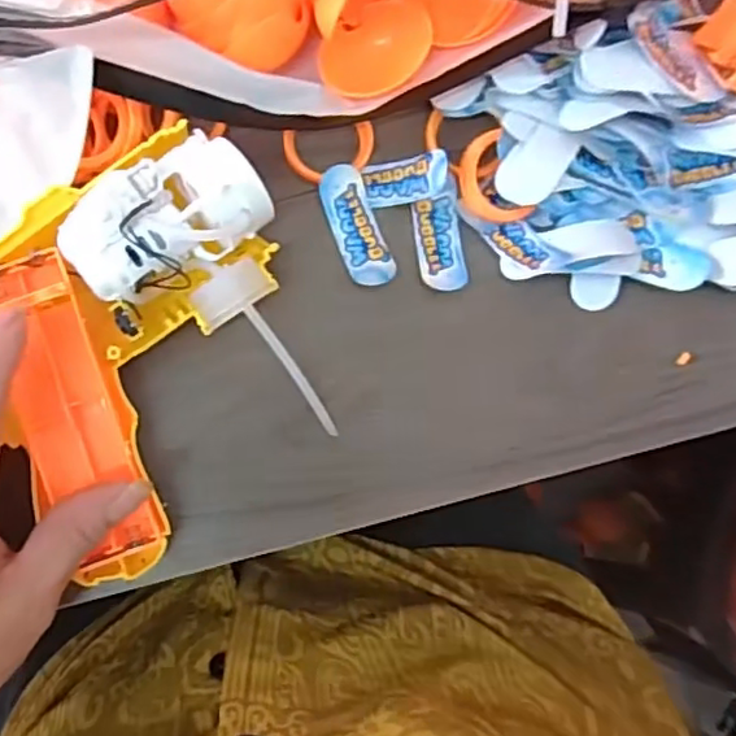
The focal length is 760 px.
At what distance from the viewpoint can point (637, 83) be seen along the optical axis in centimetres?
30.9

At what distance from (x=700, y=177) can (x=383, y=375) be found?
0.142 metres

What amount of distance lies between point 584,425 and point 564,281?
56 mm

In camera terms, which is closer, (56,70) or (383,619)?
(56,70)

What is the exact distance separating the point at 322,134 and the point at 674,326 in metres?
0.153

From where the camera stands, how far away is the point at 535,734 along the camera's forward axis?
0.270 meters

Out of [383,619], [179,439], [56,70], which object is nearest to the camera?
[56,70]

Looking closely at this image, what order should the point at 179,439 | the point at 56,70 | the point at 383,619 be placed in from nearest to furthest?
the point at 56,70 < the point at 179,439 < the point at 383,619

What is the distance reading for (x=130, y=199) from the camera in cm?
24.9

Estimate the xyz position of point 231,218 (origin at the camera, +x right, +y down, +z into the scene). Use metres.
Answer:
(-0.048, -0.050, 0.252)

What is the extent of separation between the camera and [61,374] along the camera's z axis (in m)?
0.255

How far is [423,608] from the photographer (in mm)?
323

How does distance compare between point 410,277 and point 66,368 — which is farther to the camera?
point 410,277

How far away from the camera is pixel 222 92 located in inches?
10.79

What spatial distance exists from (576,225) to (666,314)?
47mm

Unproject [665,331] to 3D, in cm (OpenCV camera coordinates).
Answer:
(10.7, -1.3, 31.4)

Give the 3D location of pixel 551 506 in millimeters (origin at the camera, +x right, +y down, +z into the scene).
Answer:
(252, 208, 1188)

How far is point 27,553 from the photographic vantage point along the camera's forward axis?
229mm

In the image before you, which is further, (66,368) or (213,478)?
(213,478)

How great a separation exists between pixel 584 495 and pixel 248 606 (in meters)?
0.984

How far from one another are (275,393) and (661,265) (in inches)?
6.02

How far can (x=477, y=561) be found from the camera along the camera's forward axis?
1.186 ft

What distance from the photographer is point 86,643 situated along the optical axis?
1.139 ft
